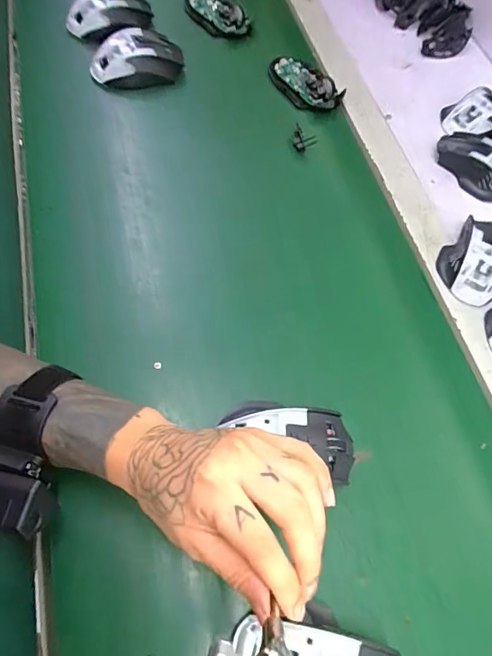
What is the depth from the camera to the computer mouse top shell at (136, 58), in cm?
55.4
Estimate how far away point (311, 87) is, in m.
0.58
